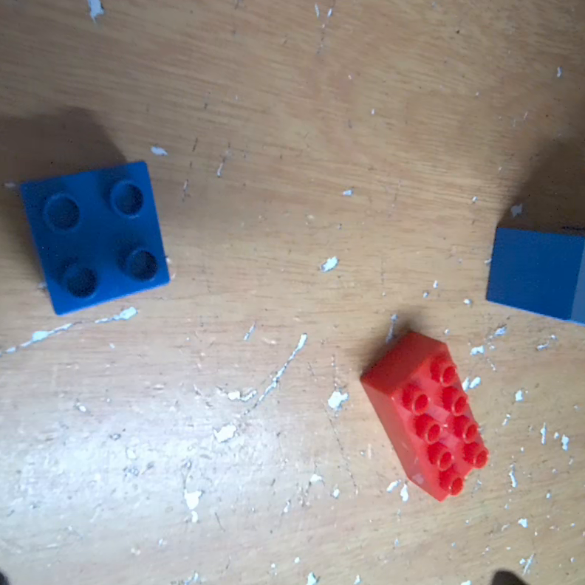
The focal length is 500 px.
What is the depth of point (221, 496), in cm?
19.1
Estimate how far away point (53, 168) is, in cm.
13.8
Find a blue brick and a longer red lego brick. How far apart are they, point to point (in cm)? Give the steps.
Blue brick: pixel (90, 212), depth ≈ 12.6 cm
Longer red lego brick: pixel (410, 381), depth ≈ 19.7 cm
Offset in the image plane ≈ 11.7 cm
Depth offset = 19.7 − 12.6 = 7.1 cm
Distance = √(offset in the image plane² + depth offset²) = √(11.7² + 7.1²) = 13.7 cm
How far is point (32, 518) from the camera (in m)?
0.158
